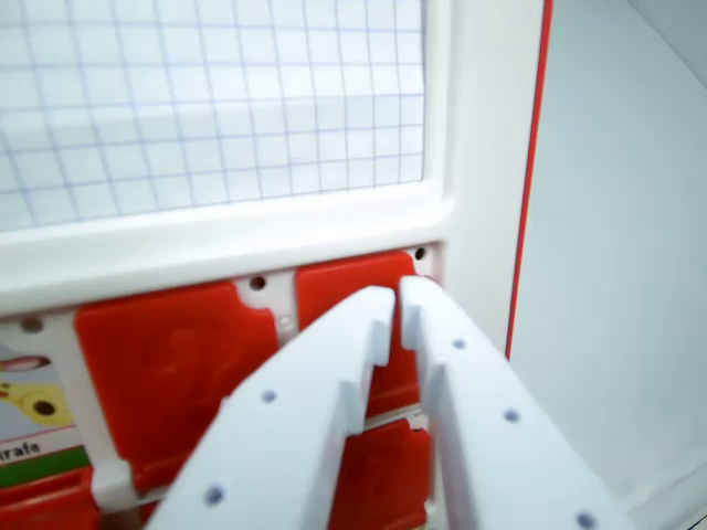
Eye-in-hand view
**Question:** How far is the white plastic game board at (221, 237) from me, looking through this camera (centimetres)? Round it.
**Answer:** 6cm.

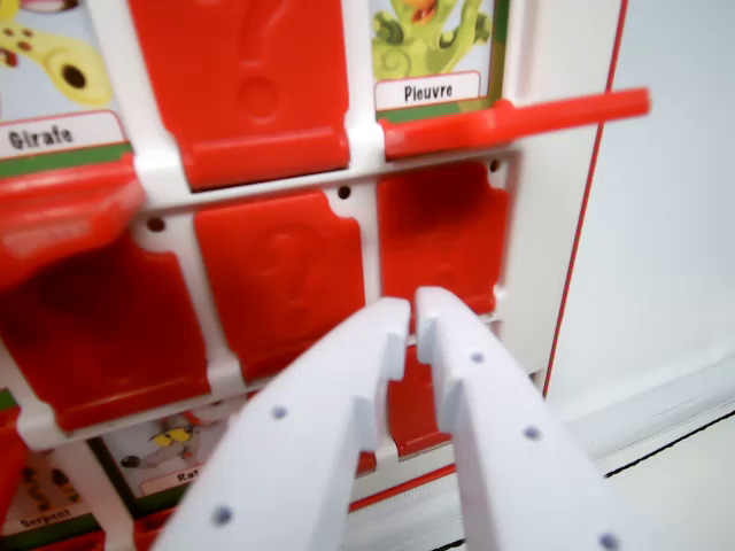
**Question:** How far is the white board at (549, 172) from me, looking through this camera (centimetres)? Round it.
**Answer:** 8cm.

